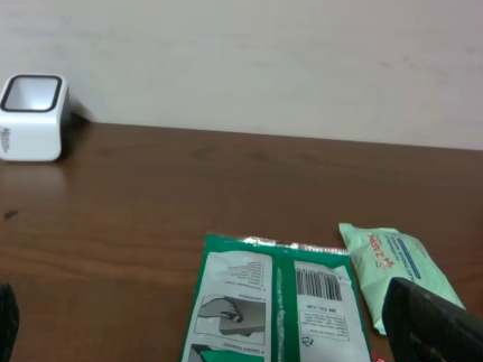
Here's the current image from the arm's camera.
For alignment with the packet at pixel <276, 328>, how should the TCP move across and up or down in its own frame? A rough figure will do. Answer: Right by 0.06 m, then down by 0.14 m
how much further forward from the jaw tips to the packet at pixel <276, 328>
A rough figure will do. Answer: 0.13 m
